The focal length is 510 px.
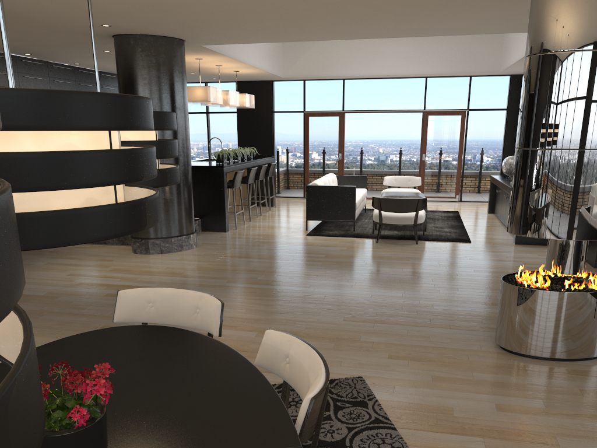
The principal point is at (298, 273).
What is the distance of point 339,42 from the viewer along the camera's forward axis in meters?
11.0

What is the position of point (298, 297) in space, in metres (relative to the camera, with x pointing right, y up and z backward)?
(0.00, -0.24, -5.14)

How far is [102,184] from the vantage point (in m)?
0.93

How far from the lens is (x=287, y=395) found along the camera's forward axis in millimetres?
2151

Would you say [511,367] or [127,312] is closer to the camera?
[127,312]

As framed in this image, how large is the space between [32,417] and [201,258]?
6505mm

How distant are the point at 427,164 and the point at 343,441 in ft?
32.8

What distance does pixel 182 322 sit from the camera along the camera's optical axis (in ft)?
8.84

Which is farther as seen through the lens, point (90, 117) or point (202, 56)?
point (202, 56)

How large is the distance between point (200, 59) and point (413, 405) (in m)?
7.14

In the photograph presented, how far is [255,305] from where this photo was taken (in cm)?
490

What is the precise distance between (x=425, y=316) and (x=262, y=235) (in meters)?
4.09

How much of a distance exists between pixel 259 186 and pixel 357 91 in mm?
3737

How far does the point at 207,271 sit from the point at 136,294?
3398 millimetres

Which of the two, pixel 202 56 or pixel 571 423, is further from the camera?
pixel 202 56

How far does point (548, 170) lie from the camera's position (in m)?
3.39

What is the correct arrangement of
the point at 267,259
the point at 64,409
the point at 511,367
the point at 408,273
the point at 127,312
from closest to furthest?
the point at 64,409 → the point at 127,312 → the point at 511,367 → the point at 408,273 → the point at 267,259

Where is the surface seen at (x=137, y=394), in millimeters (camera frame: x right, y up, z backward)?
(-533, -401, -1709)

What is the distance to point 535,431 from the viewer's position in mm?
2846

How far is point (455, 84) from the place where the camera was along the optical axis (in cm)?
1132

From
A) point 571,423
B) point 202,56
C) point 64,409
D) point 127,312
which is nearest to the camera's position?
point 64,409

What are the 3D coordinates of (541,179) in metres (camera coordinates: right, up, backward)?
(1.62, 0.63, -3.43)

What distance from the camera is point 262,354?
2.16 m
